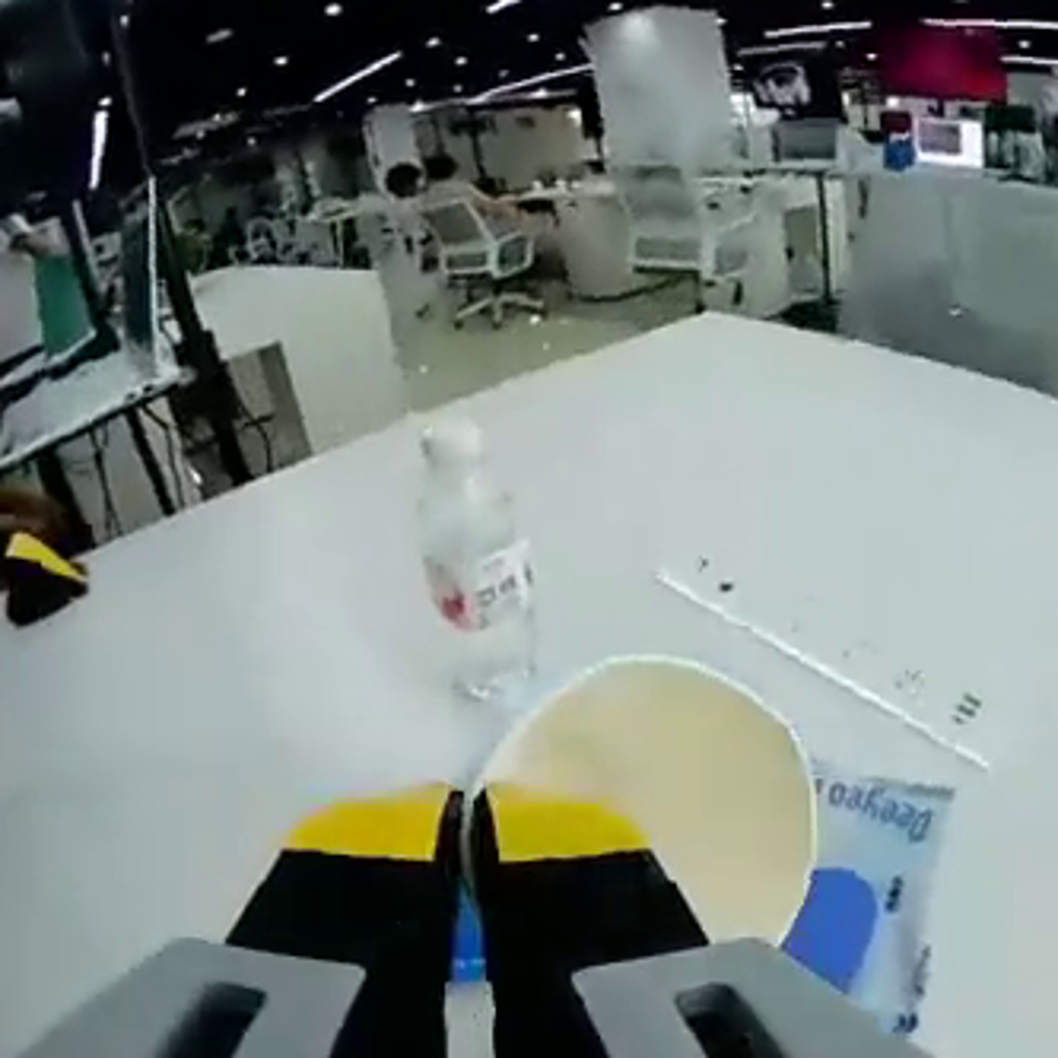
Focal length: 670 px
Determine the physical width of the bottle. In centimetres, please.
5.8 centimeters
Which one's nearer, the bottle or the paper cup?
the paper cup
